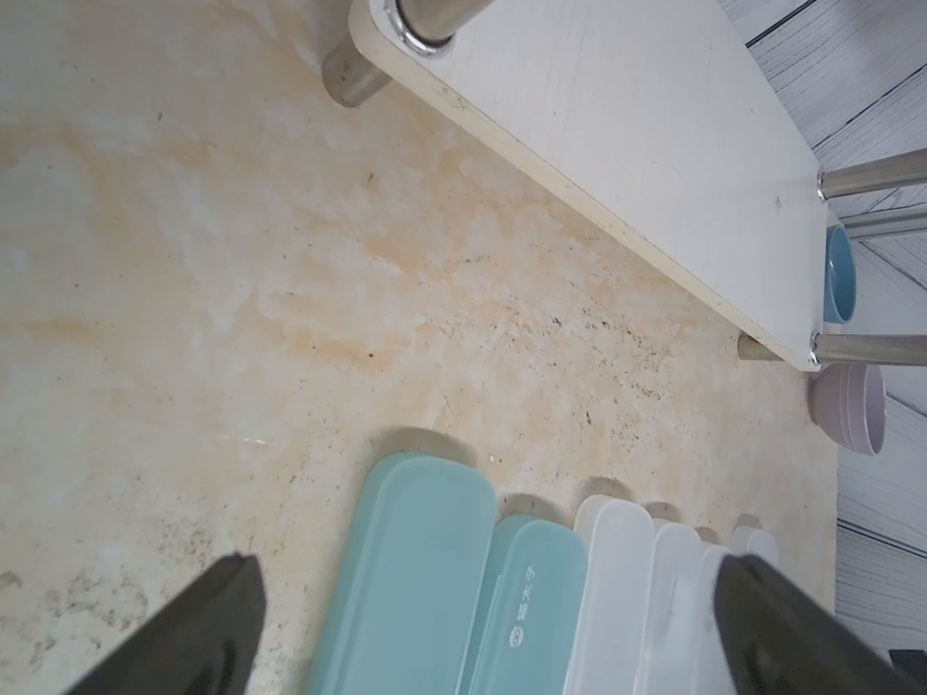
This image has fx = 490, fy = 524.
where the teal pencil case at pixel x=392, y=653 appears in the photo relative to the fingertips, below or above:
below
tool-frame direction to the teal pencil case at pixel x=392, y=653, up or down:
down
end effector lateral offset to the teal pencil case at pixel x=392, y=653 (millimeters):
left 37
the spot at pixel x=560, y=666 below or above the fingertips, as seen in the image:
below
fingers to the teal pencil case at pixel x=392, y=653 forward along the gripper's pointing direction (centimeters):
6.4
